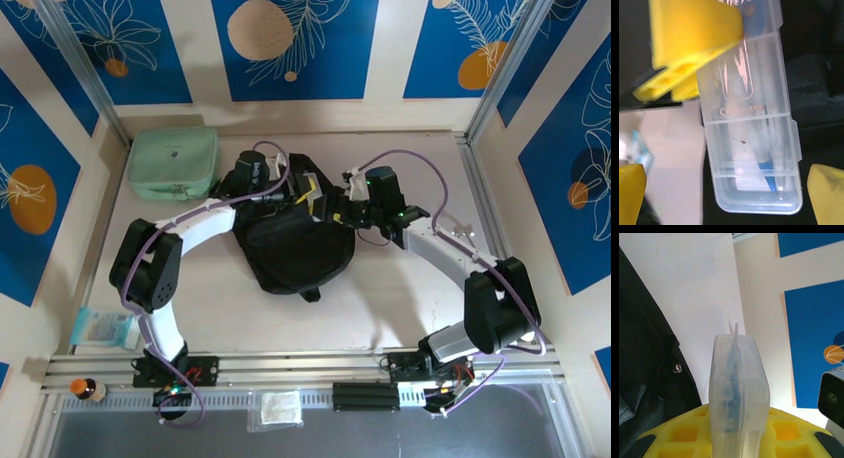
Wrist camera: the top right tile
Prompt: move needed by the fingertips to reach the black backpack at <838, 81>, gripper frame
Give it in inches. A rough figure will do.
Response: right by 3 in, up by 1 in, forward by 3 in

